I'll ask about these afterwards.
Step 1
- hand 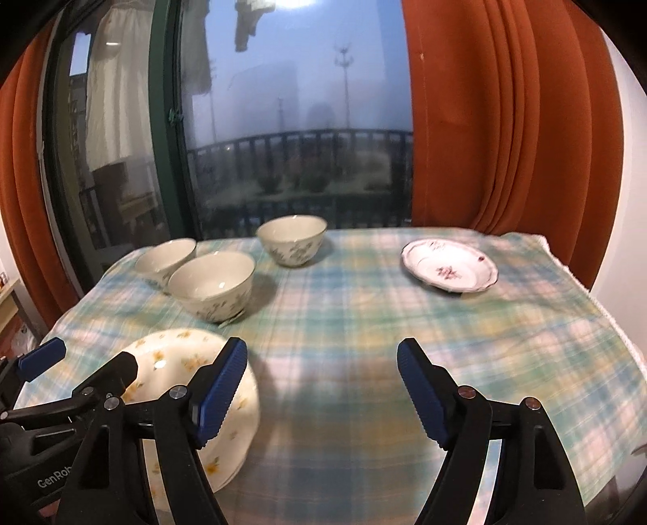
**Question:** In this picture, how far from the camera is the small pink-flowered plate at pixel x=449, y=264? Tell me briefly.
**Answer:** About 16.4 inches from the camera.

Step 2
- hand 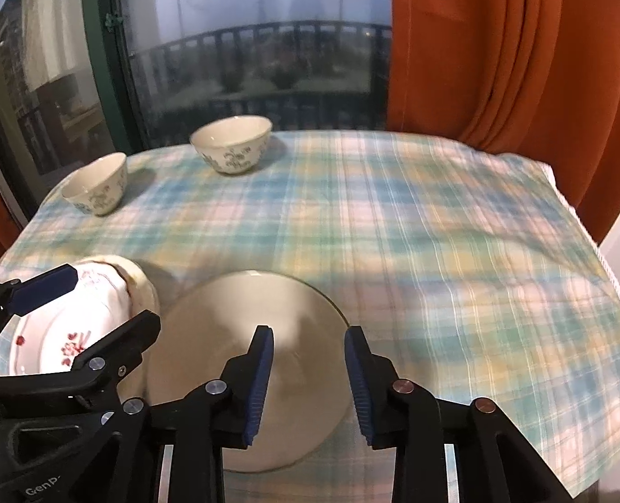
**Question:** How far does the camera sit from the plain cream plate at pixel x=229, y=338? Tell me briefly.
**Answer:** It's roughly 7.1 inches from the lens.

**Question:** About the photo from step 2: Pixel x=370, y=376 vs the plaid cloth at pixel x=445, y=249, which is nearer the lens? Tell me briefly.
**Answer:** Looks like pixel x=370, y=376.

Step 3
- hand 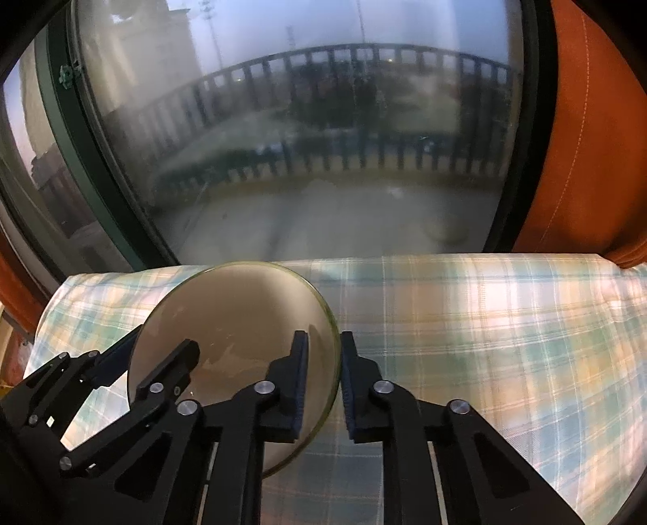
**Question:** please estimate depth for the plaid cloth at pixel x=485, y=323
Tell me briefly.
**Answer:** Roughly 6.5 inches from the viewpoint.

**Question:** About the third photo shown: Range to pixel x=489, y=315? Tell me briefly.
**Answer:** The camera is 6.6 inches from pixel x=489, y=315.

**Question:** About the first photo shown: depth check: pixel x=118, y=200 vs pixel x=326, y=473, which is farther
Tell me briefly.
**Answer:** I'd go with pixel x=118, y=200.

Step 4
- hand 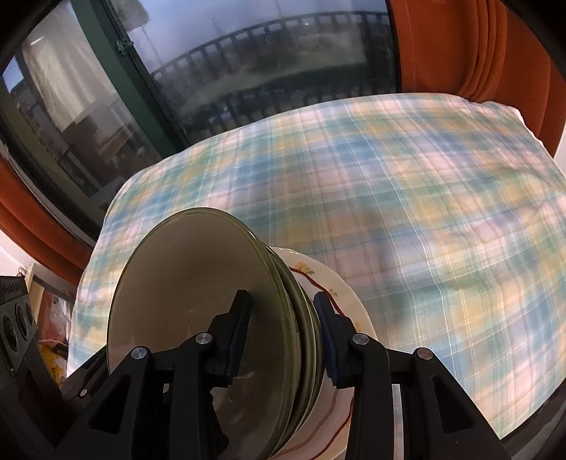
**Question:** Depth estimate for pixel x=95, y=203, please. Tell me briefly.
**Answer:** Approximately 36.0 inches.

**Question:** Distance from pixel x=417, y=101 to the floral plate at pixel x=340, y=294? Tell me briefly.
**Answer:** Somewhere around 17.9 inches.

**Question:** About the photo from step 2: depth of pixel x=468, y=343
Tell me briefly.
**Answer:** Close to 8.3 inches.

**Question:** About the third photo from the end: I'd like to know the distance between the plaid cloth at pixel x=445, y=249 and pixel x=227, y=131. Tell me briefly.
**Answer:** Roughly 14.6 inches in a straight line.

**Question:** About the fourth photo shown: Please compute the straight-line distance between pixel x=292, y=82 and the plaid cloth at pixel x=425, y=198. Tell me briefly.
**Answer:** ~20.0 inches

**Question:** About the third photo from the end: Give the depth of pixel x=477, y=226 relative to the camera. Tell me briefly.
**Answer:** Its depth is about 12.4 inches.

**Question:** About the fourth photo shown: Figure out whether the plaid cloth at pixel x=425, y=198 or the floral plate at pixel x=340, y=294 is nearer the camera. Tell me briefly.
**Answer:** The floral plate, it seems.

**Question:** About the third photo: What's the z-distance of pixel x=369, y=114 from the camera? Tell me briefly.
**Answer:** I'd say 10.9 inches.

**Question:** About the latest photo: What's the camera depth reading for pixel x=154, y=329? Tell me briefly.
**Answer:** Maybe 4.7 inches.

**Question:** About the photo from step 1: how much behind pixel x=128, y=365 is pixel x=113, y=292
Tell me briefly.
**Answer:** Close to 11.8 inches.

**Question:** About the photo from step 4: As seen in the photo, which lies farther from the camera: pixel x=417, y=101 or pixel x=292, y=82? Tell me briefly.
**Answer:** Pixel x=292, y=82 lies farther out.

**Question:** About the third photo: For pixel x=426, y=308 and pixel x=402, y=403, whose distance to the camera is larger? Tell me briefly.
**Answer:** Pixel x=426, y=308 is further.

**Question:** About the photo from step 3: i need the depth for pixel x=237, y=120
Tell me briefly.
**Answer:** It's roughly 11.5 inches from the lens.

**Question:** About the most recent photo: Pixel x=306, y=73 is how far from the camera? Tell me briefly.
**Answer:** That's 18.6 inches.

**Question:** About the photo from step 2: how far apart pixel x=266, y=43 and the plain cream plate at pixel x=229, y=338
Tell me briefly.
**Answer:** Around 25.2 inches.

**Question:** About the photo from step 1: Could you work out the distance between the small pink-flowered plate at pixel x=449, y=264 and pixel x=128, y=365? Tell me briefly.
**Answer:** Just about 18.5 inches.

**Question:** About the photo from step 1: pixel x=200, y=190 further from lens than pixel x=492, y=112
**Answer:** Yes

